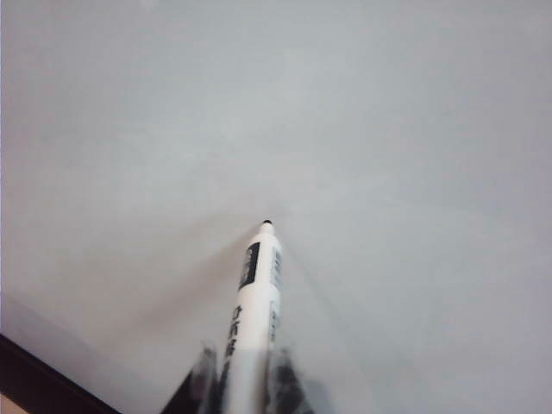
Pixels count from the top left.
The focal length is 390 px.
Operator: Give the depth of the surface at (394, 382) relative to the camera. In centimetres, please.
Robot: Looking through the camera, the surface at (394, 382) is about 19.3 centimetres away.
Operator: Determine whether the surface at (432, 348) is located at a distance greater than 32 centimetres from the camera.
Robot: no
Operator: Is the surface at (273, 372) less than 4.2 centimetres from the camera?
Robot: no
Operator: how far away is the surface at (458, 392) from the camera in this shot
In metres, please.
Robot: The range from the camera to the surface at (458, 392) is 0.181 metres.
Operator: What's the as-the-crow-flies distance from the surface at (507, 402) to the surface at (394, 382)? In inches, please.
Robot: From the surface at (507, 402) to the surface at (394, 382) it is 1.9 inches.
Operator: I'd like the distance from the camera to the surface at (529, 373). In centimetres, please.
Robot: The surface at (529, 373) sits 16.7 centimetres from the camera.
